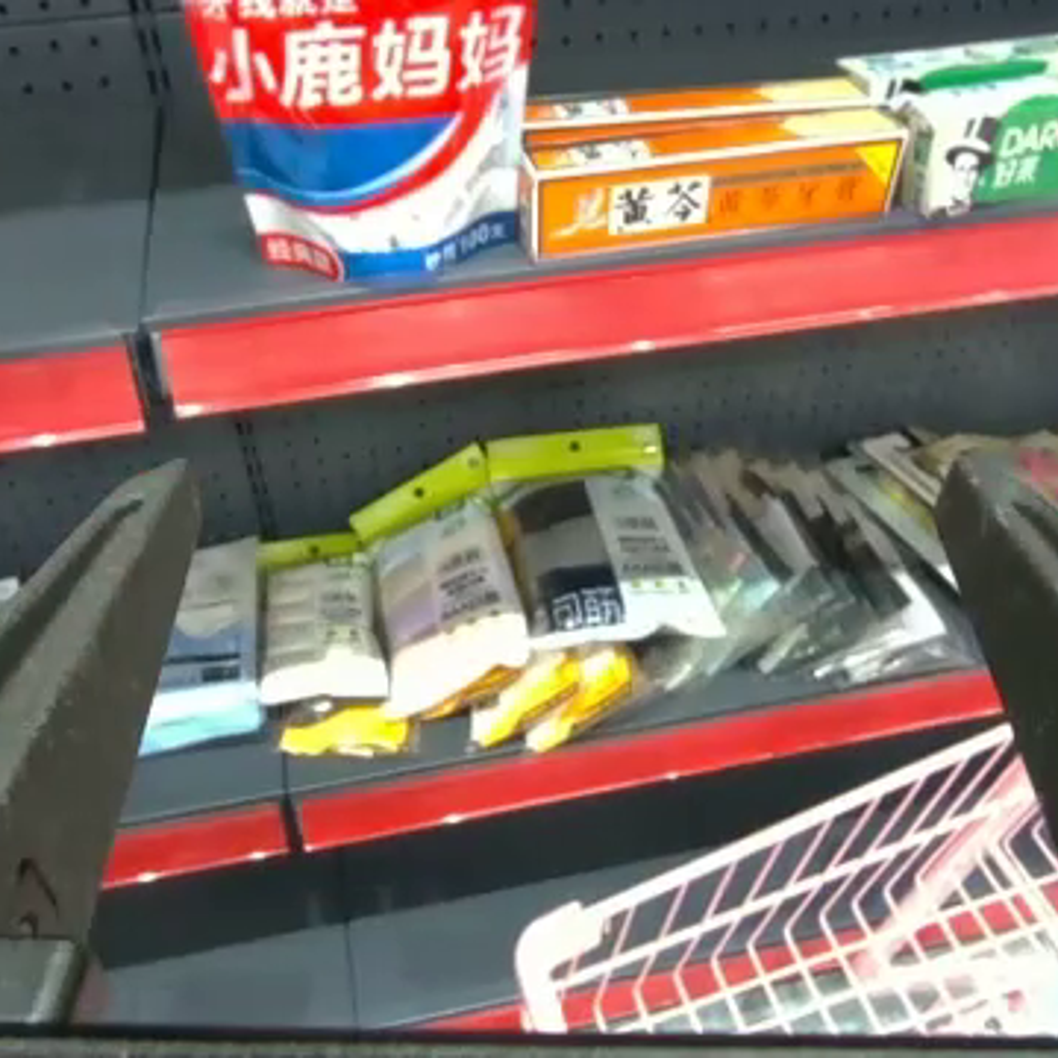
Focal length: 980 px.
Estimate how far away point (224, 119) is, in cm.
41.7
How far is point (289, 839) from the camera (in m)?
0.735
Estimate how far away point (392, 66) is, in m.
0.397
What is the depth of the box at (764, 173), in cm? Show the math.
True span ≈ 19.0 cm
Opposite edges: (520, 206), (902, 155)
Apparent span = sqrt((902 - 520)^2 + (206 - 155)^2) = 385 px
Depth = focal length * true span / apparent span = 980 * 19.0 / 385 = 48.4 cm
